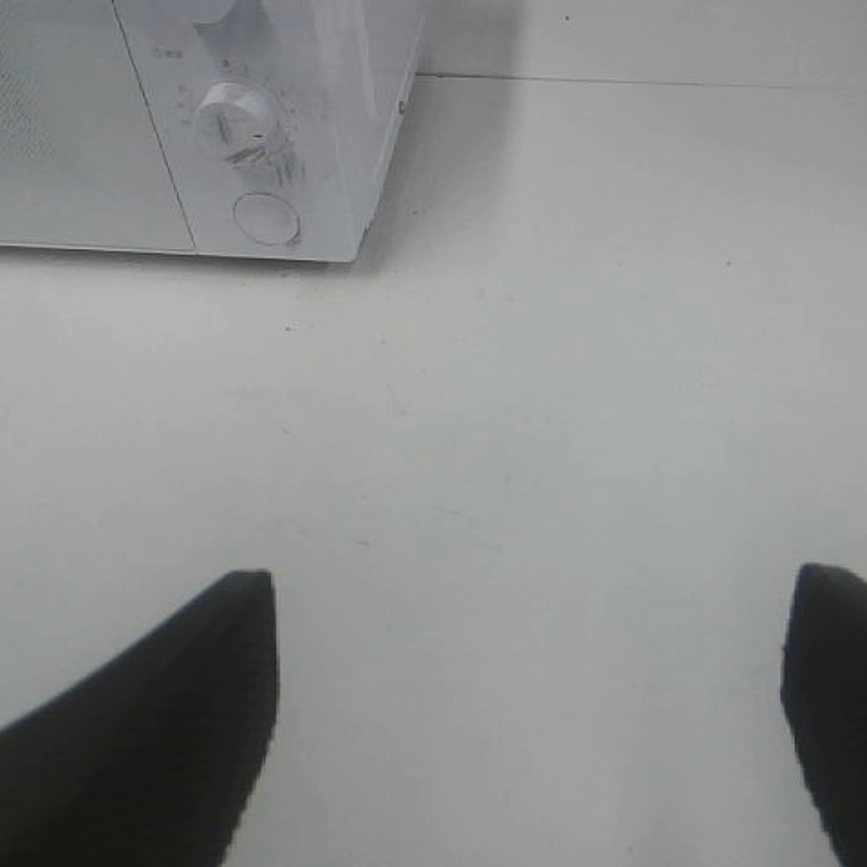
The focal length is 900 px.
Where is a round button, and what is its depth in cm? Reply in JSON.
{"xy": [268, 217], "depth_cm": 50.3}
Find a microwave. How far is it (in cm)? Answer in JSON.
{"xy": [199, 127], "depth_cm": 44.3}
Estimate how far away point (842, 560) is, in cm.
41.2
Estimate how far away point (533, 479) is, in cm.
44.2
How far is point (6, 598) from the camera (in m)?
0.398
